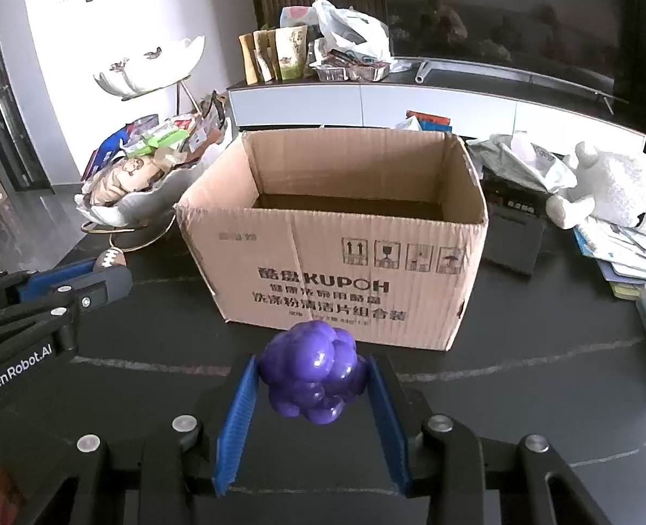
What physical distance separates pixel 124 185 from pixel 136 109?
223.5 centimetres

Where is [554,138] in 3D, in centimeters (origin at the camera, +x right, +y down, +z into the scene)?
(94.6, -51.0, 104.2)

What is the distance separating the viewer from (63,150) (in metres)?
1.587

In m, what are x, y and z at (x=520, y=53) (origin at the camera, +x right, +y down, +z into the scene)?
(0.901, -0.954, 1.081)

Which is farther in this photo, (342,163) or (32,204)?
(32,204)

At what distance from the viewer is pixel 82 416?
263mm

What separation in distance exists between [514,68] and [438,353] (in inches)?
59.55

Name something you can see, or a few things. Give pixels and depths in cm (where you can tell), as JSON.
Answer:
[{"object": "white plush toy", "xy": [629, 191]}, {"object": "football", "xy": [111, 258], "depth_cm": 16.2}]

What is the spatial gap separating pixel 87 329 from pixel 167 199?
8.26 inches

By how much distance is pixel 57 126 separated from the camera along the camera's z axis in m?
1.426

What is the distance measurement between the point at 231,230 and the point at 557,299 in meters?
0.354

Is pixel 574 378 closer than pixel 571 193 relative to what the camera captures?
Yes

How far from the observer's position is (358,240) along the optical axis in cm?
21.7

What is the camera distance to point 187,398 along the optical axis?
0.281 m

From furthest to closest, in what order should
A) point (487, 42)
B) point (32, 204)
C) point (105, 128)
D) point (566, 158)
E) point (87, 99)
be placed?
point (32, 204), point (105, 128), point (87, 99), point (487, 42), point (566, 158)

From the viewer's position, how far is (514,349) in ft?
0.917

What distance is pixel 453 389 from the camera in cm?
26.2

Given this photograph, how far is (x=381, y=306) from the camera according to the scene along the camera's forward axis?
260 millimetres
